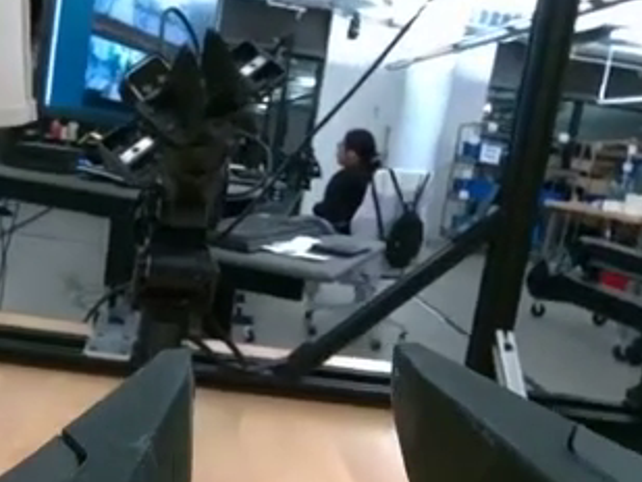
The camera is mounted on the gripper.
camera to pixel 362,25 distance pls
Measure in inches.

207.1 in

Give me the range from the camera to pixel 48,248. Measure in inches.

183.5 in

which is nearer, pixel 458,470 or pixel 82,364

Pixel 458,470

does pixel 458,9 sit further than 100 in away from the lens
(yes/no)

Yes

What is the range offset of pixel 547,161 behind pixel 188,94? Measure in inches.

9.8 in

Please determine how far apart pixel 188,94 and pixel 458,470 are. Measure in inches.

19.2 in

